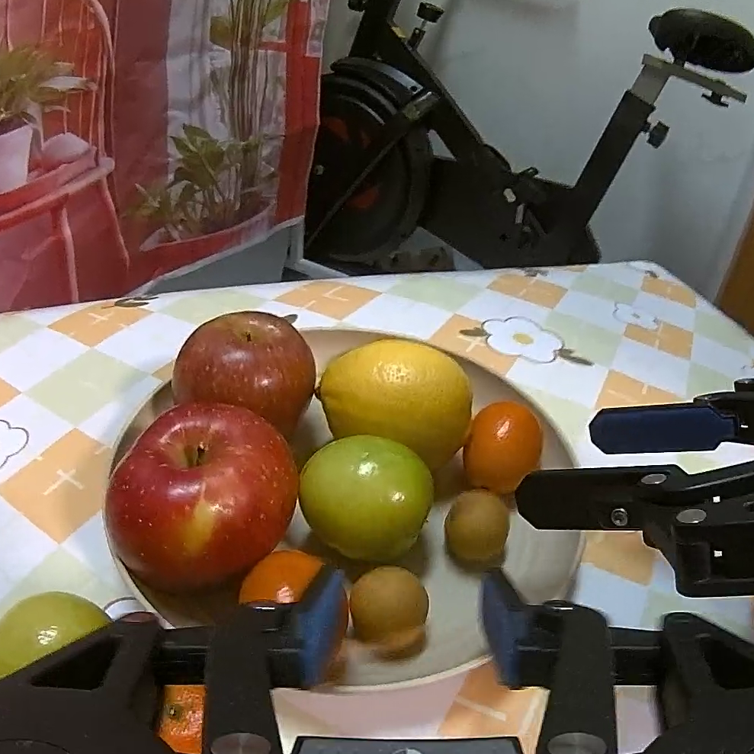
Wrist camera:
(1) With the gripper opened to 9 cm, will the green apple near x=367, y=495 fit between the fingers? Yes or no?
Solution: yes
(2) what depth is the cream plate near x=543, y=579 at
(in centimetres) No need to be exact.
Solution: 20
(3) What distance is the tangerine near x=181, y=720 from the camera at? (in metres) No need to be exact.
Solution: 0.13
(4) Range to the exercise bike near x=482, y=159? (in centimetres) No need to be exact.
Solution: 89
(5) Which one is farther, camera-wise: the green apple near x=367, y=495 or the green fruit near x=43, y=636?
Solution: green apple
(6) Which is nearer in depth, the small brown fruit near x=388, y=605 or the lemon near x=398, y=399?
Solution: small brown fruit
